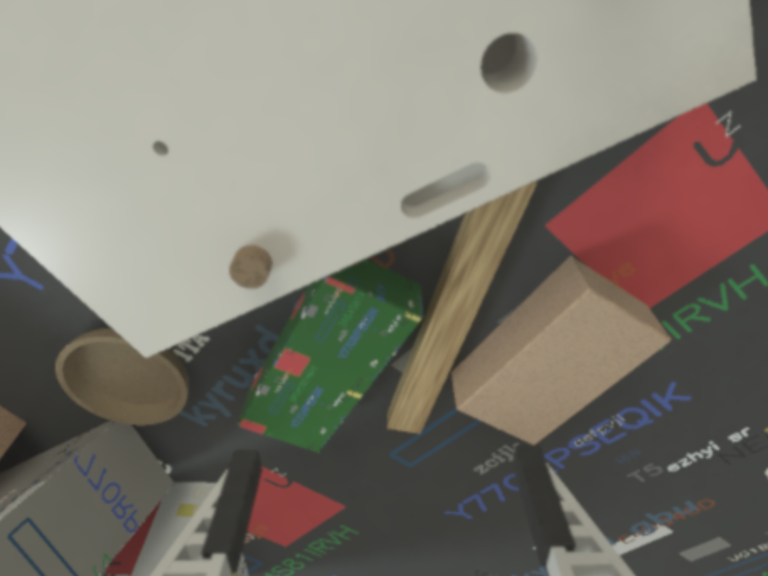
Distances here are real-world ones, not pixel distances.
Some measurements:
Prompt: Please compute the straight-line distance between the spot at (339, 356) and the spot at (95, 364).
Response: 12.9 centimeters.

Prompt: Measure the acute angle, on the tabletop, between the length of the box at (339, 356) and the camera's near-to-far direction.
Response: 29 degrees.

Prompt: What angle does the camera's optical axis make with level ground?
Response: 55 degrees.

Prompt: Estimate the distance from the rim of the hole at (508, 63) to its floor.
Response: 2.4 centimeters.

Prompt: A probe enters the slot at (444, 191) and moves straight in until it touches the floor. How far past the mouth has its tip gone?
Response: 0.8 centimeters.

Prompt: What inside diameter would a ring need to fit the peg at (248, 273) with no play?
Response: 1.2 centimeters.

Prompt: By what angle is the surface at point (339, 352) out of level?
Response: 0 degrees.

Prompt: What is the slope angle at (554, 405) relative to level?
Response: 0 degrees.

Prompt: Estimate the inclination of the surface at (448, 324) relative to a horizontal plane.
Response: 0 degrees.

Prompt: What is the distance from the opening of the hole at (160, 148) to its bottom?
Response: 0.4 centimeters.

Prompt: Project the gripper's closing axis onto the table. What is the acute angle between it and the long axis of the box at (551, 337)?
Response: 56 degrees.

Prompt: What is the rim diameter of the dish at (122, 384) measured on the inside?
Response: 5.5 centimeters.

